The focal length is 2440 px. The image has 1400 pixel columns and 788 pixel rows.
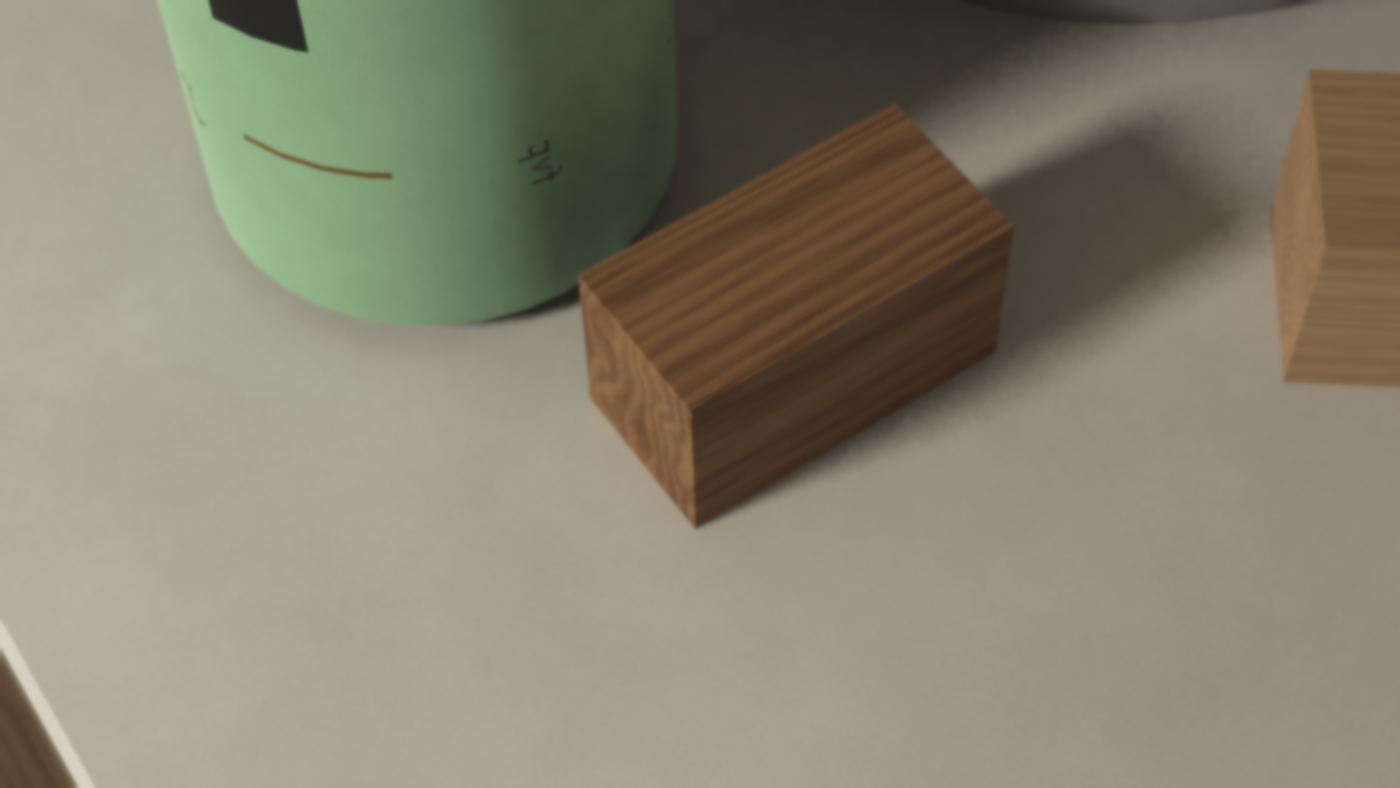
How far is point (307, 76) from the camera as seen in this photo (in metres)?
0.382

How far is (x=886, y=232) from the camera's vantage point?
1.332ft

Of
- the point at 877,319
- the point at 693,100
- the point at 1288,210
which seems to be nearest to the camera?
the point at 877,319

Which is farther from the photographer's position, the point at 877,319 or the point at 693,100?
the point at 693,100

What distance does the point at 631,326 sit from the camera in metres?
0.396

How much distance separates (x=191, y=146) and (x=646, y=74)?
0.332ft

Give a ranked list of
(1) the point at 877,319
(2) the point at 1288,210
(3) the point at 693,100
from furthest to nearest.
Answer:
(3) the point at 693,100 → (2) the point at 1288,210 → (1) the point at 877,319

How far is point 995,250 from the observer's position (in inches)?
16.08

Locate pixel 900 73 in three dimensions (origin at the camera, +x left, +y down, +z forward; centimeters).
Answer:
(-3.9, -6.2, 47.4)

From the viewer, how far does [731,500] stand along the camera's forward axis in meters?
0.416

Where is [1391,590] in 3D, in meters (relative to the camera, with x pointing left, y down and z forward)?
(-0.115, 0.033, 0.407)

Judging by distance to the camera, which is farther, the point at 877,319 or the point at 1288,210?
the point at 1288,210

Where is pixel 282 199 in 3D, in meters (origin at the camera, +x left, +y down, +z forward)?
(0.071, -0.033, 0.414)

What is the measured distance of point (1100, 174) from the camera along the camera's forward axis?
45.9 centimetres

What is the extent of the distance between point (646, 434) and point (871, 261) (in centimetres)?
4.8

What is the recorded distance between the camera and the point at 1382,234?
15.77 inches

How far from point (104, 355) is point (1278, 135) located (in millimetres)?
222

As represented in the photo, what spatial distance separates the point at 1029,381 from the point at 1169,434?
1.03 inches

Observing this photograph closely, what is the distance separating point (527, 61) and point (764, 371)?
62mm

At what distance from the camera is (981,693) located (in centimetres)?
39.8

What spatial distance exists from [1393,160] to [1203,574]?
0.076 metres

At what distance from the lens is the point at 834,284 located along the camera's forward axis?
0.400m
